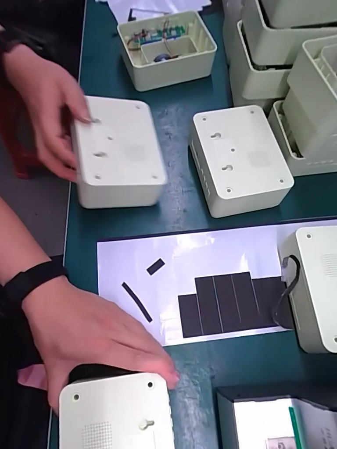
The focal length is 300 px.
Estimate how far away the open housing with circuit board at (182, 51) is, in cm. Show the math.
Edge pixels: (123, 60), (213, 39)
Actual size ≈ 15.9 cm
Size in pixels = √((213 - 123)² + (60 - 39)²) = 92 px
Depth = focal length × actual size / size in pixels = 300 × 15.9 / 92 = 51.8 cm
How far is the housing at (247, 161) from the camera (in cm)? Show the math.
Edge pixels: (225, 109), (255, 211)
Actual size ≈ 14.9 cm
Size in pixels = √((255 - 225)² + (211 - 109)²) = 106 px
Depth = focal length × actual size / size in pixels = 300 × 14.9 / 106 = 42.2 cm
